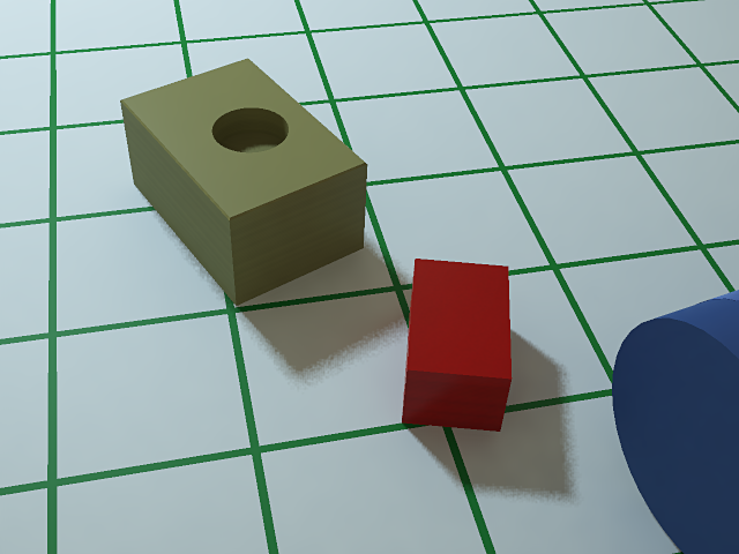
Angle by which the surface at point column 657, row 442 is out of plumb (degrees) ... 0
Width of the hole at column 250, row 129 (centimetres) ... 2
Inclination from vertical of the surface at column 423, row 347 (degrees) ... 90
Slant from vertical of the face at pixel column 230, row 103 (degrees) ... 90
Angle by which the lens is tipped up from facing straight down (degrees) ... 46
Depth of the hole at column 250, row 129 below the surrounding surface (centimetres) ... 1
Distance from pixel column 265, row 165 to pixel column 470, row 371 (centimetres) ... 8
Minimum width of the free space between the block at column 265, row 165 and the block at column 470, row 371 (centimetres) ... 3
